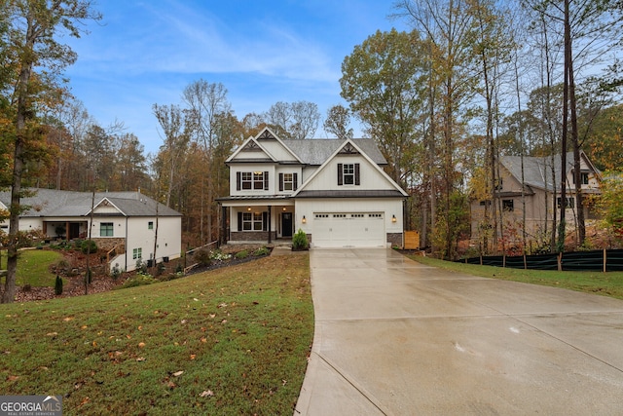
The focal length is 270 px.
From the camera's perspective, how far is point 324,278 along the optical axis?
8359mm

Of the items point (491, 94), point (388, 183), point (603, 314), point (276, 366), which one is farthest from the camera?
point (388, 183)

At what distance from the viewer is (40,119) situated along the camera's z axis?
9977 mm

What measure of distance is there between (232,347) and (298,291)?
3.16 m

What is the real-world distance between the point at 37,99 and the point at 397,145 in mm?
21210

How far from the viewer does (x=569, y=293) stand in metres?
6.42

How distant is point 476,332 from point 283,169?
54.1ft

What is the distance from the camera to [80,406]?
2.48m

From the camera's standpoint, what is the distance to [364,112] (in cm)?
2308

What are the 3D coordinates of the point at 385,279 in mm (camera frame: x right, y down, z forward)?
(2235, 2133, 8195)

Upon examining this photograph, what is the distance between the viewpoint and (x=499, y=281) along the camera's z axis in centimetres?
804

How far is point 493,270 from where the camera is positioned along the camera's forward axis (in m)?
10.4

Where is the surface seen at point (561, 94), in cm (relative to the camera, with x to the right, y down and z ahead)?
(1276, -582, 1395)

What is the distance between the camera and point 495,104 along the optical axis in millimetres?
13711

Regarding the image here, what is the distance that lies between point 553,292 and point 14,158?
16694 mm

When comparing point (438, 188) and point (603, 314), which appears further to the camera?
point (438, 188)

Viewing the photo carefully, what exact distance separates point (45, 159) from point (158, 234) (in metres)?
15.0

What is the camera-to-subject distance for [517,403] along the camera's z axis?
256 centimetres

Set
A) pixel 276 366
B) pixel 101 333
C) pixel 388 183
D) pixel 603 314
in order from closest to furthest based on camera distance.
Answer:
pixel 276 366
pixel 101 333
pixel 603 314
pixel 388 183

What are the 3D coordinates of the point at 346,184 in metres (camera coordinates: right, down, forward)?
(2.13, -1.44, 16.81)

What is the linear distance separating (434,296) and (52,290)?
17.7 m

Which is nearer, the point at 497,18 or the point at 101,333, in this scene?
the point at 101,333

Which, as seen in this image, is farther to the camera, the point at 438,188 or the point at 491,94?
the point at 438,188
